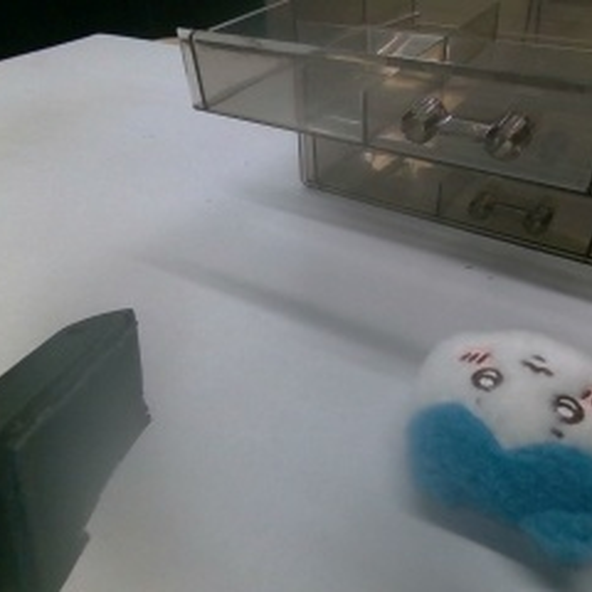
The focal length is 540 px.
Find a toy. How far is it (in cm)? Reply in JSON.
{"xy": [526, 432], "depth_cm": 13.3}
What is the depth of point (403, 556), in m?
0.137
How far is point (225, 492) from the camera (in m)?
0.152
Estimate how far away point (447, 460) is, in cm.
13.7
